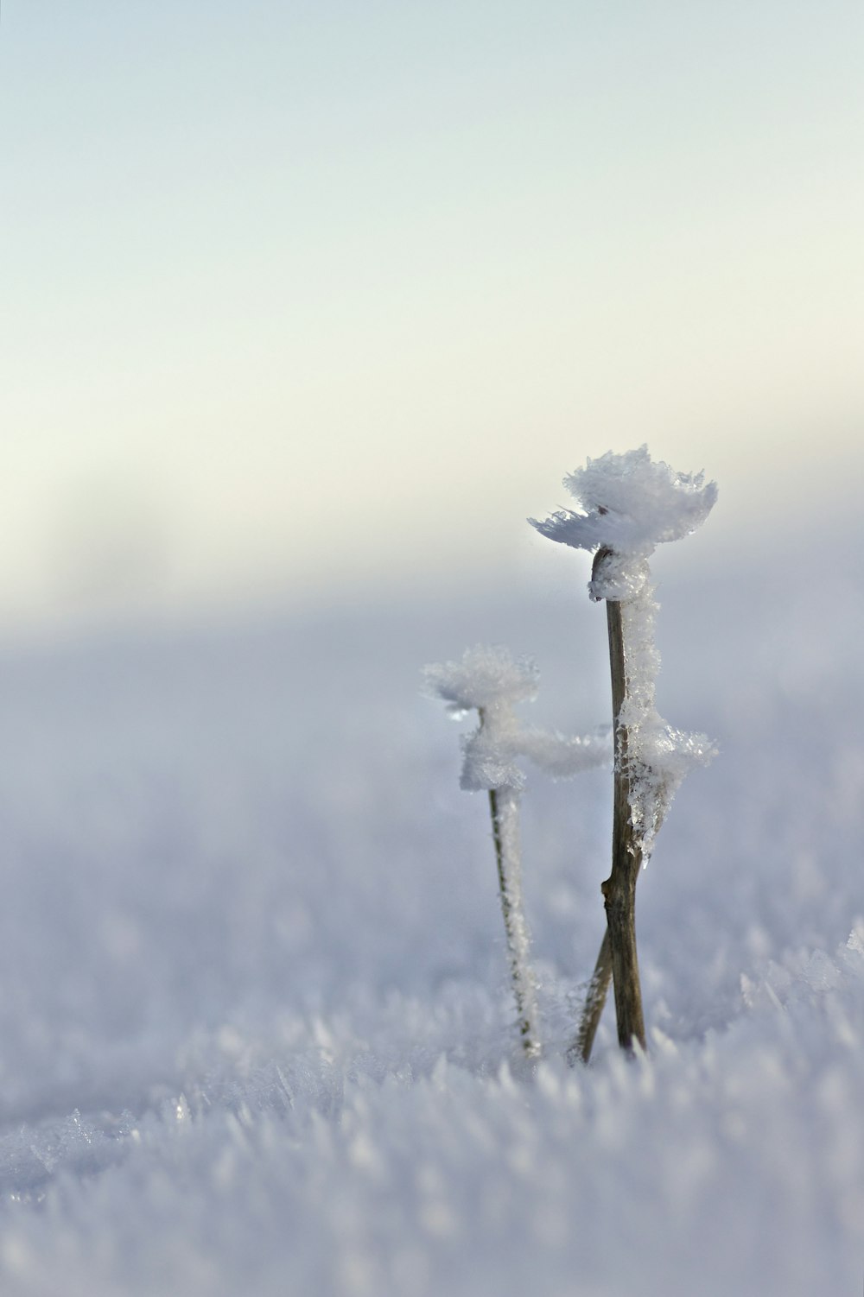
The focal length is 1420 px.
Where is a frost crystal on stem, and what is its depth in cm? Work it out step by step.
Location: (639, 731)
Edge pixels: (629, 1048), (634, 452)
Size in pixels = √((634 - 629)² + (1048 - 452)²) = 596 px
Real size ≈ 7.3 cm
Distance = focal length × real size / size in pixels = 1420 × 7.3 / 596 = 17.4 cm
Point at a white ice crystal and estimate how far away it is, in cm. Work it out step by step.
Location: (629, 505)
Edge pixels: (530, 519), (716, 492)
Size in pixels = √((716 - 530)² + (519 - 492)²) = 188 px
Real size ≈ 2.3 cm
Distance = focal length × real size / size in pixels = 1420 × 2.3 / 188 = 17.4 cm
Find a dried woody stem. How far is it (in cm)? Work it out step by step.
Location: (619, 878)
Edge pixels: (611, 552), (619, 1041)
Size in pixels = √((619 - 611)² + (1041 - 552)²) = 489 px
Real size ≈ 6.1 cm
Distance = focal length × real size / size in pixels = 1420 × 6.1 / 489 = 17.7 cm
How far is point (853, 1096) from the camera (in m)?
0.148
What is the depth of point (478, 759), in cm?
19.3
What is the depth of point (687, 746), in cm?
17.5
